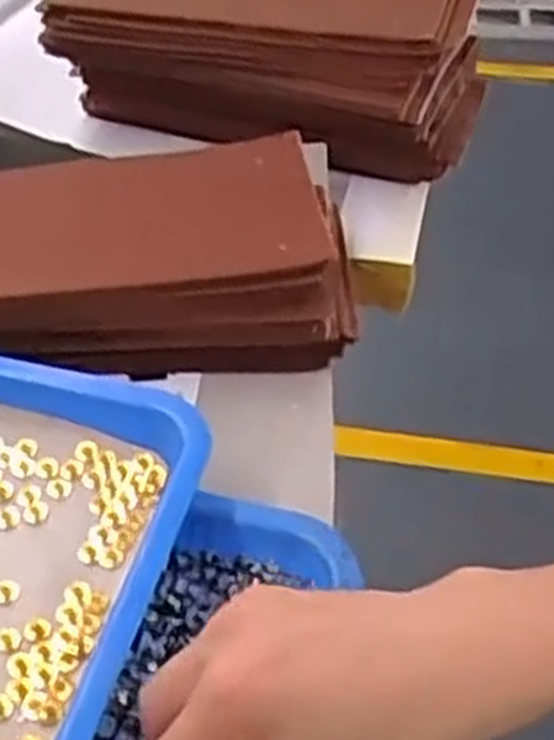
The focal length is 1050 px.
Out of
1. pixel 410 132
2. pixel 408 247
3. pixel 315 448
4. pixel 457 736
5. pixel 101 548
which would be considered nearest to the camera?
pixel 457 736

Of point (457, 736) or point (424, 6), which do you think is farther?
point (424, 6)

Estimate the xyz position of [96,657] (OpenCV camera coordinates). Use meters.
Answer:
(-0.070, 0.112, 0.408)

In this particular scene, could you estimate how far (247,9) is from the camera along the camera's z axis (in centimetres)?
74.2

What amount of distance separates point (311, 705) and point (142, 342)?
0.259 m

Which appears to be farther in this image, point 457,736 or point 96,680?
point 96,680

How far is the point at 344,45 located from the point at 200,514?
305 mm

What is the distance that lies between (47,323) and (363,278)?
0.648ft

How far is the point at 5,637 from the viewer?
41.5 cm

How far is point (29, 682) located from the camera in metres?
0.401

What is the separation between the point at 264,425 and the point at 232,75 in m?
0.230

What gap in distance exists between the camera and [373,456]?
143.9 cm

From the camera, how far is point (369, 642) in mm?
347

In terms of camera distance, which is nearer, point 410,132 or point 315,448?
point 315,448

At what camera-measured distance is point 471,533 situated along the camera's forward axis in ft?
4.782

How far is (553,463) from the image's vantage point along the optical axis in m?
1.434

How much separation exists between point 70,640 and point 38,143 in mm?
356

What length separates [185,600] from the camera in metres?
0.458

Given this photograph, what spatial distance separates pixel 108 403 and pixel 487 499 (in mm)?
1038

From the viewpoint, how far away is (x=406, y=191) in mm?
687

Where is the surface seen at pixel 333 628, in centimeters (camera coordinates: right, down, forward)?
(1.9, 8.6, 34.9)

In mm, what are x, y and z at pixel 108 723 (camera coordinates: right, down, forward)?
(-67, 141, 417)

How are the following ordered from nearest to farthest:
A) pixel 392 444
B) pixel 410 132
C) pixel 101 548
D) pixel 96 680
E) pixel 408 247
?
pixel 96 680 < pixel 101 548 < pixel 410 132 < pixel 408 247 < pixel 392 444
